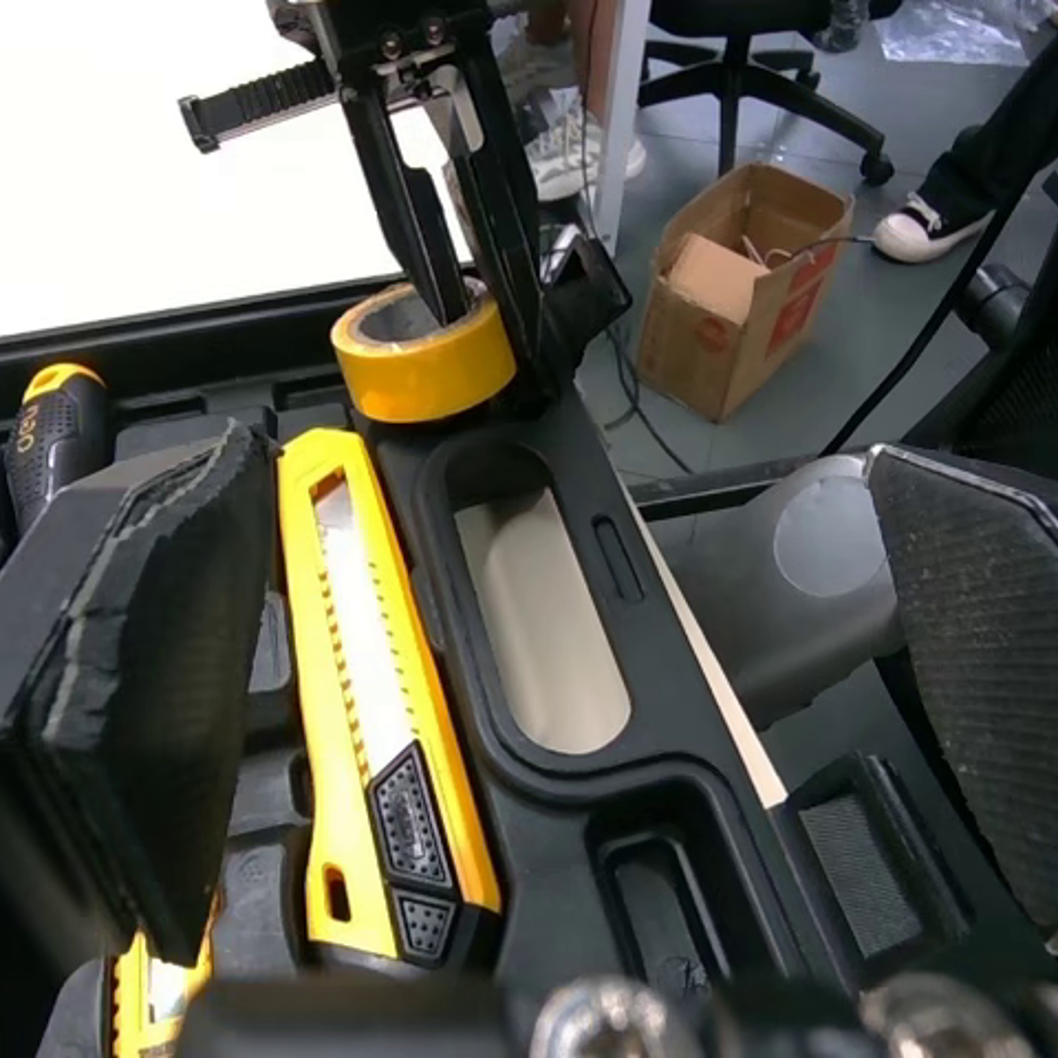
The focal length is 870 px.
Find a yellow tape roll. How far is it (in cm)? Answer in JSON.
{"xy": [424, 360], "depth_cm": 21.5}
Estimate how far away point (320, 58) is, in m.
0.210
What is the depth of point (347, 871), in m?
0.164
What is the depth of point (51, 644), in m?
0.058
